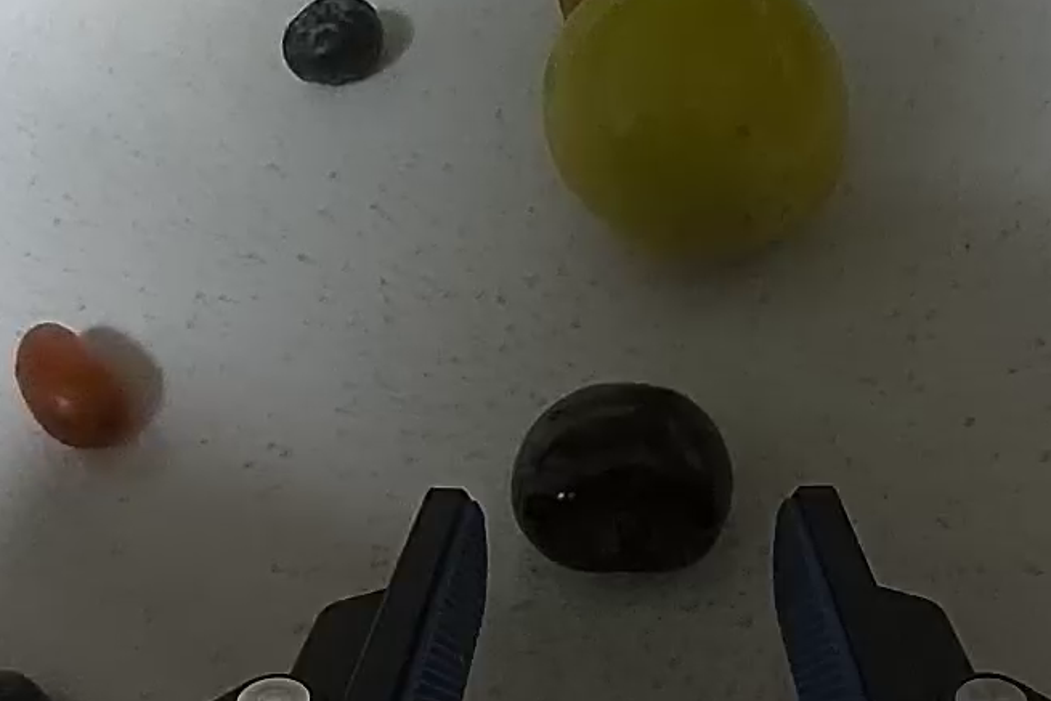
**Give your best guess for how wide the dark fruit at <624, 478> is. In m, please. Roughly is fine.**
It's about 0.03 m across.

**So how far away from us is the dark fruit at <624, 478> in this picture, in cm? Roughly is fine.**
Close to 12 cm.

